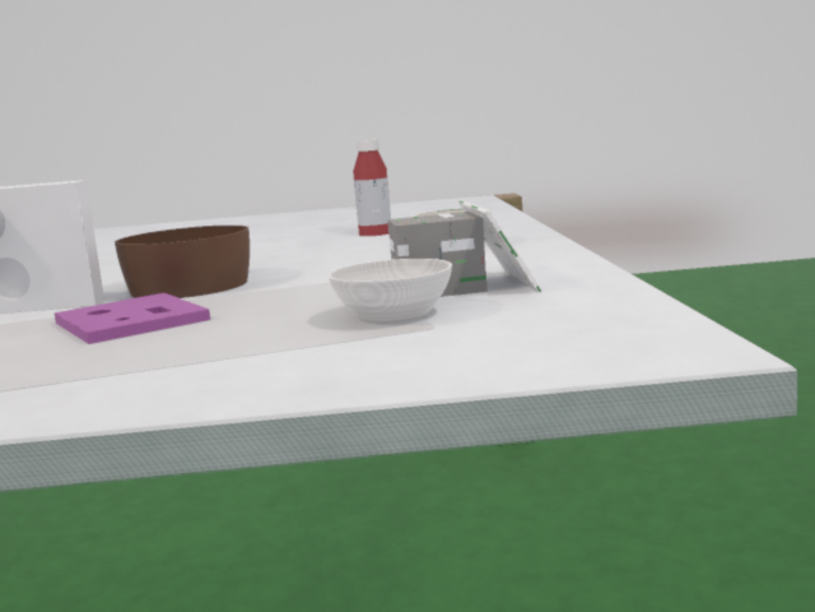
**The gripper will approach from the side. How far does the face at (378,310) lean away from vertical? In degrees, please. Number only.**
37

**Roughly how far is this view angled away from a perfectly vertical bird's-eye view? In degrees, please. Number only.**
78

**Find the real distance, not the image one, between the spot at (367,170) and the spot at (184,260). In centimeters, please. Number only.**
39

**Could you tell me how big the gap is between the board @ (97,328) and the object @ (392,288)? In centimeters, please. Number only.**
11

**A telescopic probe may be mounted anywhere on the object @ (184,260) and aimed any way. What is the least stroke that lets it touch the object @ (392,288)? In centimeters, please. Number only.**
18

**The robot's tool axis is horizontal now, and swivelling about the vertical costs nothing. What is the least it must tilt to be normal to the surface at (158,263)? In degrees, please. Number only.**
6

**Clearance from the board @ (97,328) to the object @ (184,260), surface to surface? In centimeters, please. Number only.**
2

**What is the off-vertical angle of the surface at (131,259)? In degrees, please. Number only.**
5

